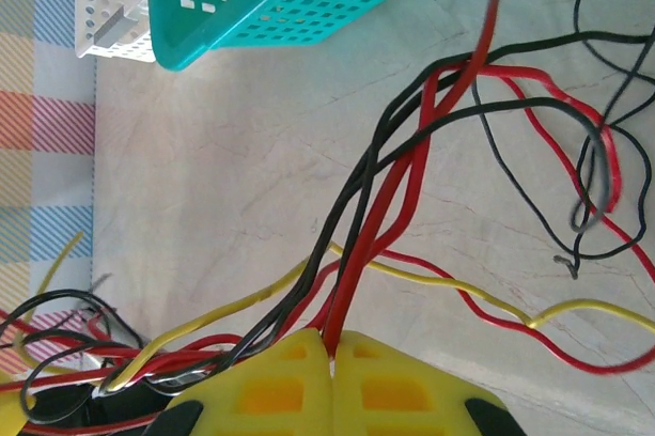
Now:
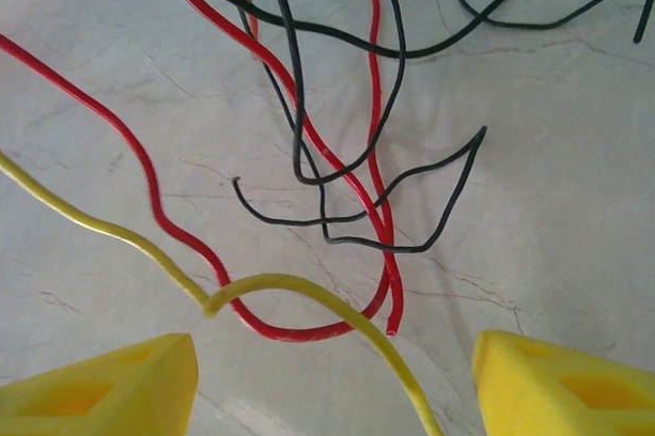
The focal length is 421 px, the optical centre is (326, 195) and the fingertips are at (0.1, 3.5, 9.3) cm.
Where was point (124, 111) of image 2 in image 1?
[306, 188]
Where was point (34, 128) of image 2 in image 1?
[247, 212]
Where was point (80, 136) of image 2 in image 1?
[282, 212]
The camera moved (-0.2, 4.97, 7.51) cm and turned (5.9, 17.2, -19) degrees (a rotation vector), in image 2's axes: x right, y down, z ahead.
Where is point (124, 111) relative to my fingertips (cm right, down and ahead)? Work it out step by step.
In image 1: (306, 188)
Lens distortion: small
With the camera's turn undone = (306, 188) rotated by (-5.9, -17.2, 19) degrees = (172, 203)
Shift in y = 203 - 111 = 92 px
Pixels from centre = 203 - 195 = 8 px
Depth = (focal length · move down - pixels from centre · move ahead) / shift = (421 · 4.97 - 8 · 7.51) / 92 = (2092.37 - 60.08) / 92 = 2032.29 / 92 = 22.1 cm
Right of the camera = (x - centre x) · depth / focal length = (124 - 326) · 22.1 / 421 = -10.6 cm
Down from the camera = (y - centre y) · depth / focal length = (111 - 195) · 22.1 / 421 = -4.4 cm
From the fingertips = (right, down, depth) - fingertips = (-10.6, -4.4, 22.1) - (0.1, 3.5, 9.3) = (-10.7, -7.9, 12.8) cm
Between the fingers? no
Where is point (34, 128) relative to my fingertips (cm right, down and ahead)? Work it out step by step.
In image 1: (247, 212)
Lens distortion: small
With the camera's turn undone = (247, 212) rotated by (-5.9, -17.2, 19) degrees = (96, 207)
Shift in y = 207 - 128 = 79 px
Pixels from centre = 207 - 195 = 12 px
Depth = (focal length · move down - pixels from centre · move ahead) / shift = (421 · 4.97 - 12 · 7.51) / 79 = (2092.37 - 90.12) / 79 = 2002.25 / 79 = 25.3 cm
Right of the camera ≈ -17.7 cm
Down from the camera ≈ -4.1 cm
From the fingertips = (right, down, depth) - fingertips = (-17.7, -4.1, 25.3) - (0.1, 3.5, 9.3) = (-17.8, -7.6, 16.0) cm
Between the fingers? no
